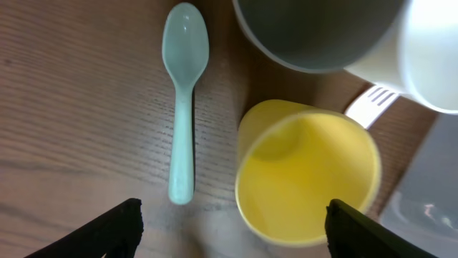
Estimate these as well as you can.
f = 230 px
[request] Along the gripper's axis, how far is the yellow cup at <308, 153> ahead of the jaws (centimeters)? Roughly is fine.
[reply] 9 centimeters
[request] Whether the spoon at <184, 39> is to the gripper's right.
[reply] no
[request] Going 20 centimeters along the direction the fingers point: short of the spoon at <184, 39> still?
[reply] no
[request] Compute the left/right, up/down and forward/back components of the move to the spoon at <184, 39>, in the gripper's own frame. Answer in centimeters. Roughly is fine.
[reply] left by 3 centimeters, up by 6 centimeters, forward by 11 centimeters
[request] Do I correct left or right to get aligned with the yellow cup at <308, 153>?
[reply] right
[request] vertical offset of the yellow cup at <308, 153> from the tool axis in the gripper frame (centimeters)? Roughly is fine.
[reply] down by 3 centimeters
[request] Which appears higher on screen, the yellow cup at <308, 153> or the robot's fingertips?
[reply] the yellow cup at <308, 153>
